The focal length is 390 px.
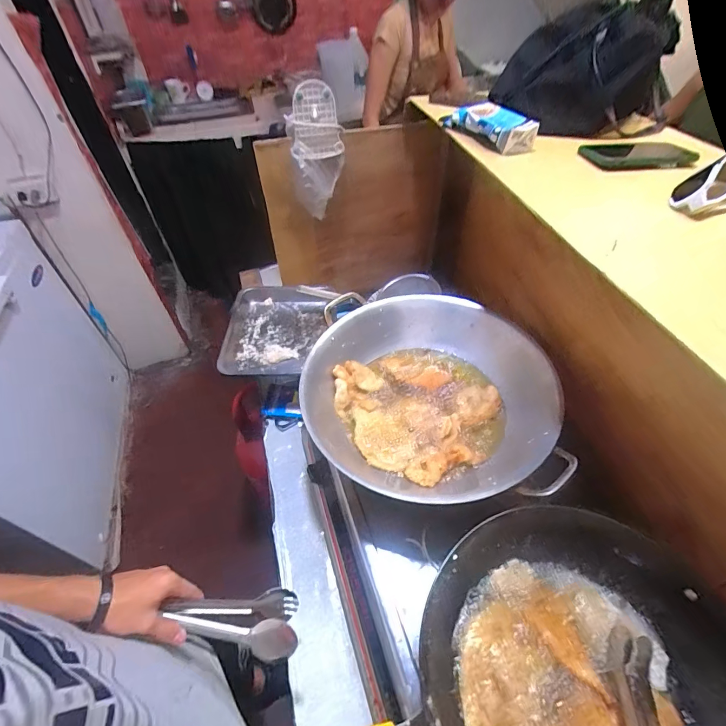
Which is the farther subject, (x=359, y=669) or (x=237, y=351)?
(x=237, y=351)

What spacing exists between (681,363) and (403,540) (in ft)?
1.536

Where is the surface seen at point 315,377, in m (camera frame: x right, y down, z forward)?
(-0.088, 0.028, 0.725)

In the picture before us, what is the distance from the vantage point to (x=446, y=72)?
1.248 m

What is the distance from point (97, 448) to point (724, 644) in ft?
6.640

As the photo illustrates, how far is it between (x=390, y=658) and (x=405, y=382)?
0.440 metres

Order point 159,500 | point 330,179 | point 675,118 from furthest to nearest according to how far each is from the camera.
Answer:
point 159,500 > point 675,118 > point 330,179

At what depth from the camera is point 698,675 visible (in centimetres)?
44.6

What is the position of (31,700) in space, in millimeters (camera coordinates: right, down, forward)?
(-203, 207, 238)

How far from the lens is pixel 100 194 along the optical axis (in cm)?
139.5

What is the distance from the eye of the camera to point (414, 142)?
2.687ft

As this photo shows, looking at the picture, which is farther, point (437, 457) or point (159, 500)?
point (159, 500)

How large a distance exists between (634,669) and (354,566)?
0.389 metres

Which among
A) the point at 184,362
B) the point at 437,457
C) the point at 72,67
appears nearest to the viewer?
the point at 437,457

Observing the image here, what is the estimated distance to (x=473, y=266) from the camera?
1.000m

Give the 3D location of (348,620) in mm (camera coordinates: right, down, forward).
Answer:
(-23, 419, 632)

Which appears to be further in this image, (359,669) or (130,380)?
(130,380)

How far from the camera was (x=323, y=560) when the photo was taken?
2.338 ft

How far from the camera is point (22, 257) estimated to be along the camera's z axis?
4.200 ft

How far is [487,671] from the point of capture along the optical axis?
47.4 cm

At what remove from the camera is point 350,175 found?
847mm

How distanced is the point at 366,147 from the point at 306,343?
1.464 feet

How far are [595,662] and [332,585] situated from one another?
0.396 m
